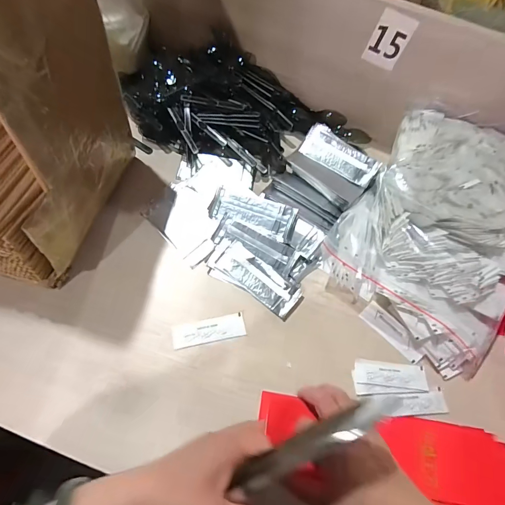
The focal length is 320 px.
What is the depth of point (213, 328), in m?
0.415
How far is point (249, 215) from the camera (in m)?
0.467
